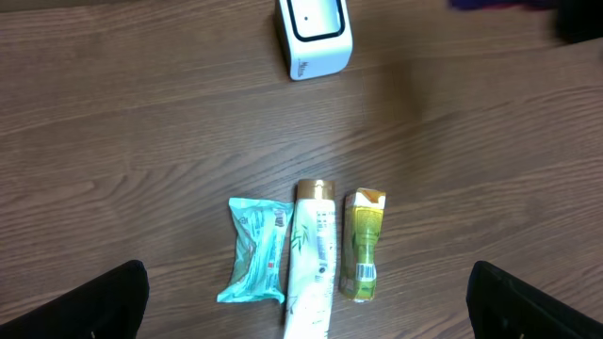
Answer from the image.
the point at (318, 159) distance from lens: 43.9 centimeters
the point at (35, 33) distance from viewpoint: 41.7 centimeters
3D dist the point at (343, 271) to the point at (303, 39): 30.7 centimeters
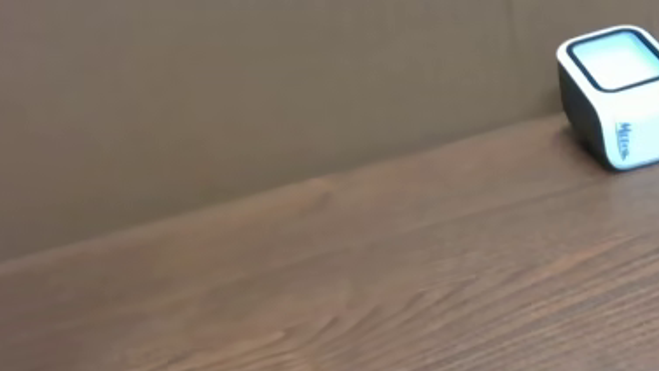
the point at (502, 170) distance from lens: 52.7 centimeters
the point at (554, 207) distance from viewpoint: 44.3 centimeters
3D dist the point at (238, 69) to the point at (554, 207): 35.6 centimeters
